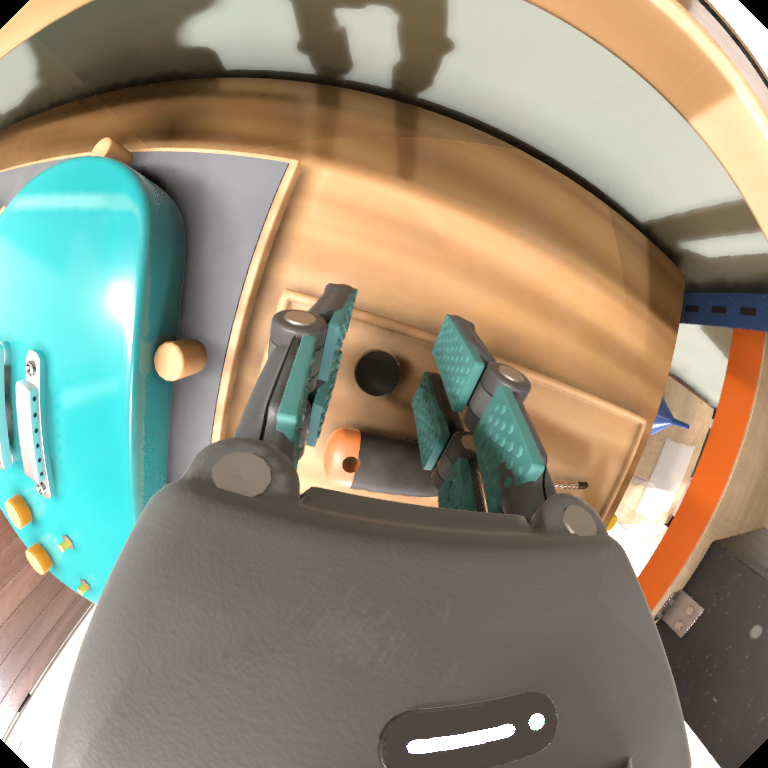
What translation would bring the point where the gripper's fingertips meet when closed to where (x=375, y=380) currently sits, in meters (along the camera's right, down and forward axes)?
(-0.006, 0.004, 0.037)

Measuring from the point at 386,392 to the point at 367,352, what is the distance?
0.02 metres

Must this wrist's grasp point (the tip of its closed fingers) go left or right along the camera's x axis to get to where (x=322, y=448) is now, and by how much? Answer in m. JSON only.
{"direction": "left", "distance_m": 0.038}

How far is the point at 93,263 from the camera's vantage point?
10.1cm

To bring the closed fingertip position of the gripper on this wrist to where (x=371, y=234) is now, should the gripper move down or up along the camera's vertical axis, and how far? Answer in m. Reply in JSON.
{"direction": "up", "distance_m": 0.082}

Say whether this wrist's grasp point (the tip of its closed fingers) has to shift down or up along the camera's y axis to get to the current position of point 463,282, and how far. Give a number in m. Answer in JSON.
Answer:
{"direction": "up", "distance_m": 0.056}

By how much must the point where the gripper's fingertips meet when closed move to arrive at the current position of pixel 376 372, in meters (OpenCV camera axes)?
(-0.005, 0.000, 0.036)

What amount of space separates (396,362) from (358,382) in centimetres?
2.3

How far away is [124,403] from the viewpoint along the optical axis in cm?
11.6

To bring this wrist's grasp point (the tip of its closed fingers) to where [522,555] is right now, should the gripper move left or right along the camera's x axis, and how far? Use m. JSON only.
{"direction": "right", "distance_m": 0.017}

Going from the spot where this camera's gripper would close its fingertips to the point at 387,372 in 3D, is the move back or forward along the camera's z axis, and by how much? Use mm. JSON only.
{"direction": "forward", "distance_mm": 37}

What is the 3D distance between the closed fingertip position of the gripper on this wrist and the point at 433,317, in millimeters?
71

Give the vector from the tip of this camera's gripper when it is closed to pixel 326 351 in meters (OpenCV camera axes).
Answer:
(-0.019, -0.004, -0.035)

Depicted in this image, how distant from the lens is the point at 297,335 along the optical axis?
7.9 cm

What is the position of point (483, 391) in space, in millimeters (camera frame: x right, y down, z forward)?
(31, 2, 94)

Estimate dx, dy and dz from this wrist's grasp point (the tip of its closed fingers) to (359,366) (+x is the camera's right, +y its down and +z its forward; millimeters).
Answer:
(-14, -3, 35)

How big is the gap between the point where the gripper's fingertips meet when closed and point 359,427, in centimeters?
6.6

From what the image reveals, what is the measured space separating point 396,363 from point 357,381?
0.02m

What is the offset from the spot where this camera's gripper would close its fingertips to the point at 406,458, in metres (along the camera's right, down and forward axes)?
(0.010, 0.045, 0.032)

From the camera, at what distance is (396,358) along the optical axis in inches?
7.04
